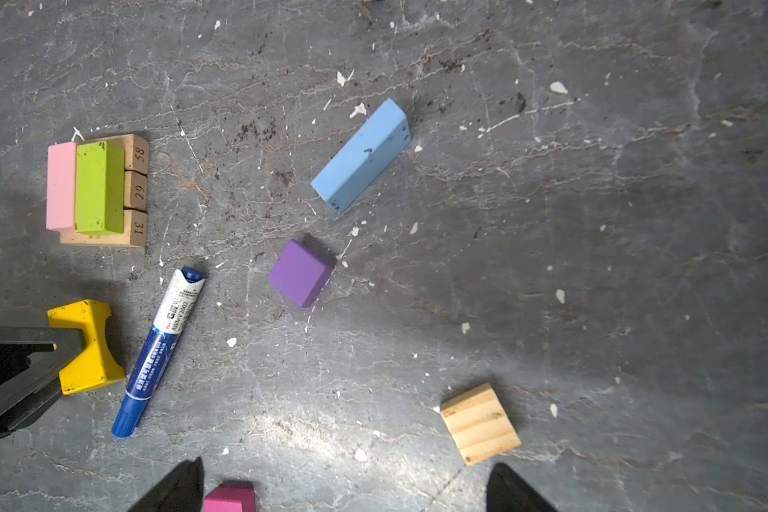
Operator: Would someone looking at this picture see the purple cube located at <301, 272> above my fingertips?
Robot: Yes.
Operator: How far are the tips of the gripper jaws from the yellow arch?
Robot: Roughly 22.8 cm.
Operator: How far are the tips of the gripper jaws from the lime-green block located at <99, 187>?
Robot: Roughly 25.1 cm.
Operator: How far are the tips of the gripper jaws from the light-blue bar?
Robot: Roughly 14.6 cm.
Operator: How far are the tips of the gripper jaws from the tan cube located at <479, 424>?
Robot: Roughly 10.4 cm.
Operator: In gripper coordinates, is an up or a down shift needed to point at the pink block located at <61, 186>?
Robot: Up.
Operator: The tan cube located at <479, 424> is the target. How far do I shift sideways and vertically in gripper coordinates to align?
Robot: Right: 7.2 cm, down: 4.6 cm.
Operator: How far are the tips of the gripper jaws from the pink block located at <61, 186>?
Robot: Roughly 28.6 cm.
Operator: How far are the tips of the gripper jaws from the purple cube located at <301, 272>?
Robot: Roughly 12.5 cm.
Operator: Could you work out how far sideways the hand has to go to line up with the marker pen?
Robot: Left: 12.9 cm.
